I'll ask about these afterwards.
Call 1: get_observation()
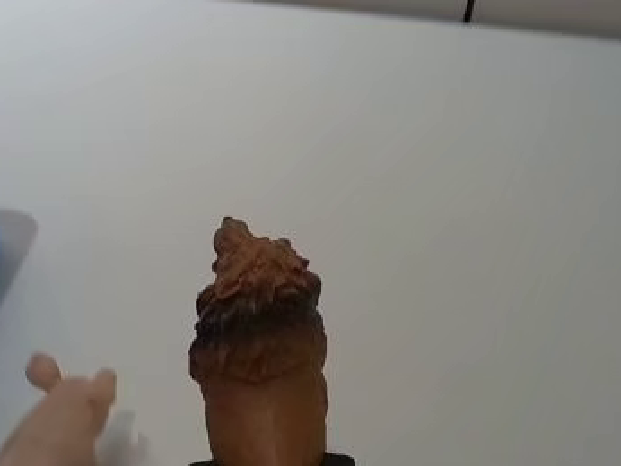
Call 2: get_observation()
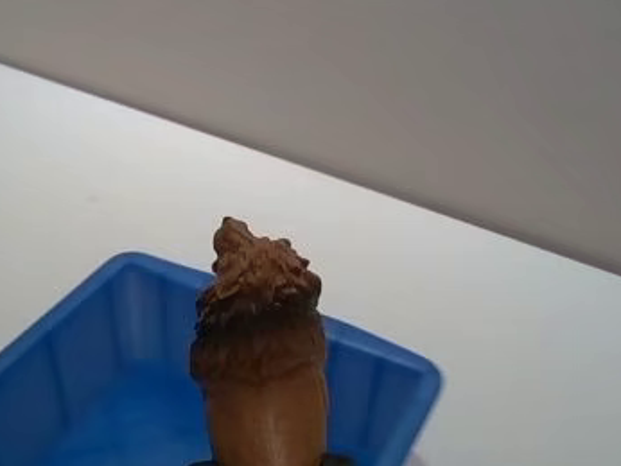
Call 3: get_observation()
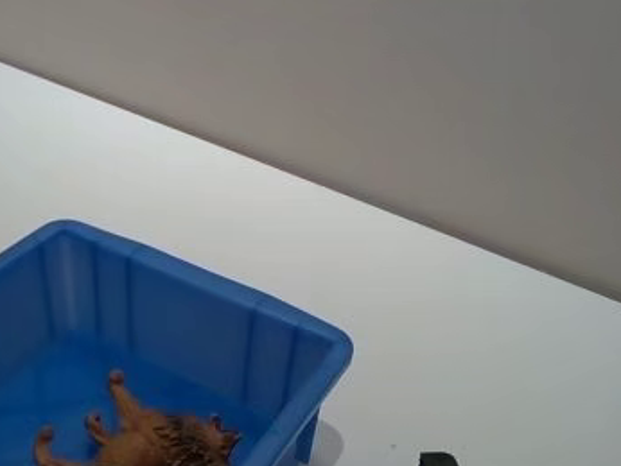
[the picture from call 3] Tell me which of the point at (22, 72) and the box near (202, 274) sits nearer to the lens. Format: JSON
{"answer": "box near (202, 274)"}
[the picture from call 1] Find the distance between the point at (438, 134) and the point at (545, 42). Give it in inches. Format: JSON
{"answer_in": 5}
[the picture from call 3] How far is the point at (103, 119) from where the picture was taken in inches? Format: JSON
{"answer_in": 26}
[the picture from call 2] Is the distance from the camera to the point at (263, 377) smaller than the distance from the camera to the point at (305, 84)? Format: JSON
{"answer": true}
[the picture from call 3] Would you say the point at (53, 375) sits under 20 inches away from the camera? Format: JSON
{"answer": true}
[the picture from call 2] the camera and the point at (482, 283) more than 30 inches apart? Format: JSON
{"answer": false}
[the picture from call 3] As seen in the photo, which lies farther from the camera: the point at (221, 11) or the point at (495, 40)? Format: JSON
{"answer": "point at (221, 11)"}
